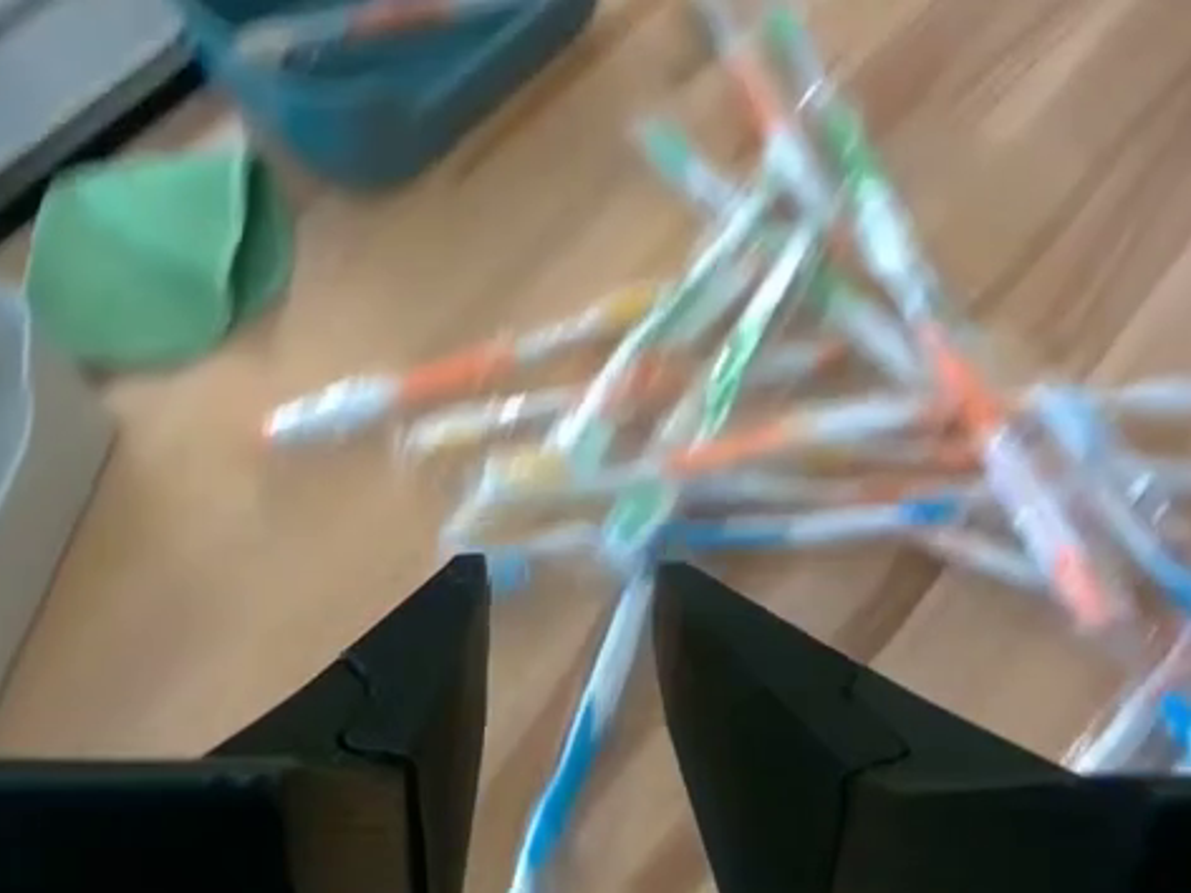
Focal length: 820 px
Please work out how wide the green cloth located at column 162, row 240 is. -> Probably around 114 millimeters.
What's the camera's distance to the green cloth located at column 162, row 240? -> Roughly 356 millimeters.
